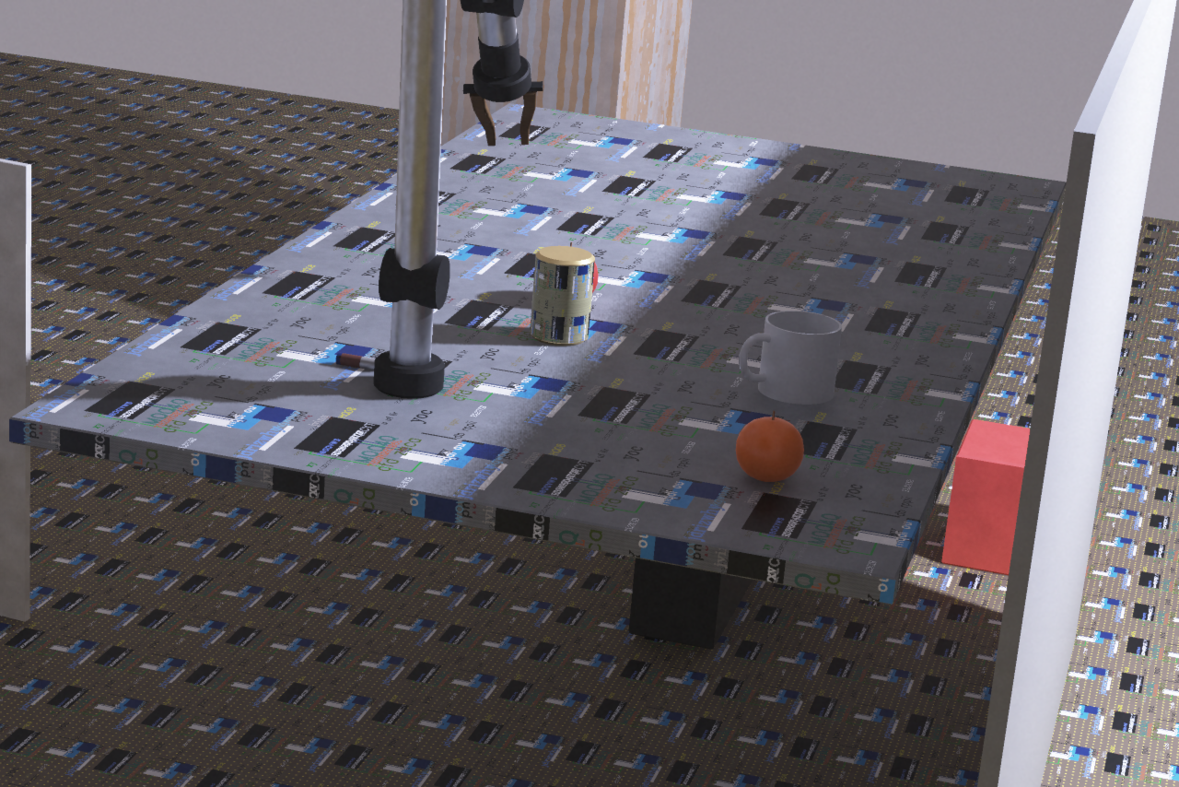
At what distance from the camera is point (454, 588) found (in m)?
4.323

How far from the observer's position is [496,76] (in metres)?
3.087

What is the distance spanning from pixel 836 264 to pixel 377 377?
91.0 centimetres

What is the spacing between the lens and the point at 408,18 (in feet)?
8.797

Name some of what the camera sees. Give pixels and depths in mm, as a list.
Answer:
- mug (796, 357): 2901 mm

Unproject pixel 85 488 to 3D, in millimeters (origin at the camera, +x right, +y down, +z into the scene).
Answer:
(-947, 179, 4619)

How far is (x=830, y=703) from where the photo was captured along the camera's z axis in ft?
13.154

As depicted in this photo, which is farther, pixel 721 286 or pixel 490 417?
pixel 721 286

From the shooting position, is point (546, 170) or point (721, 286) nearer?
point (721, 286)

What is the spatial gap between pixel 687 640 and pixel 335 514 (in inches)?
31.21

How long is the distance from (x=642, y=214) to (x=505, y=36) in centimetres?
68.0

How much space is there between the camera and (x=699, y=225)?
3.644 meters

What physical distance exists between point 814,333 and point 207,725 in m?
1.303

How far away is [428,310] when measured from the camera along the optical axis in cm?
281.9

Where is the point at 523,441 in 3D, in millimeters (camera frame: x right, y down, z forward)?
(-73, 54, 2726)

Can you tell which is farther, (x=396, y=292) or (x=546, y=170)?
(x=546, y=170)

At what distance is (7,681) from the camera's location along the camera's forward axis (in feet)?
12.642

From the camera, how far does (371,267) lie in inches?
130.23
